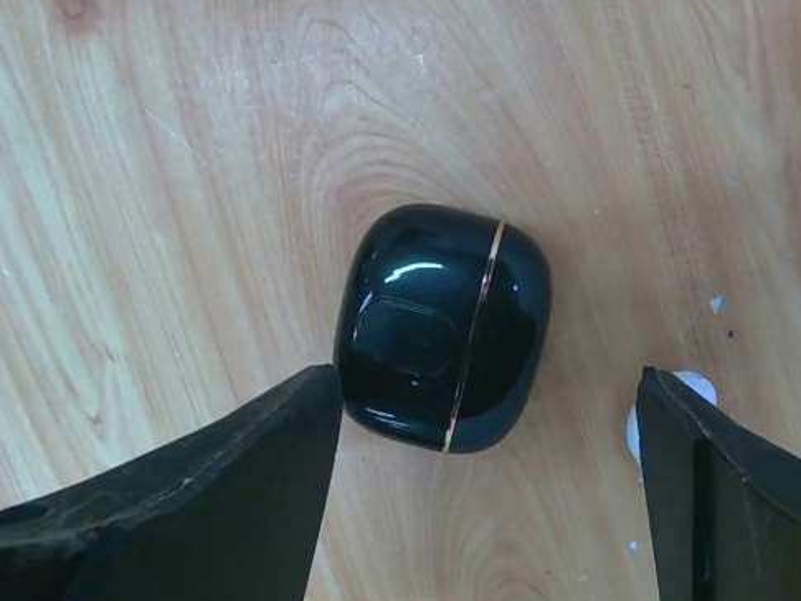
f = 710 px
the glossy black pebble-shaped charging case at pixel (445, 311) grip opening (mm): 43
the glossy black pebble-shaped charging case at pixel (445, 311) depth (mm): 148
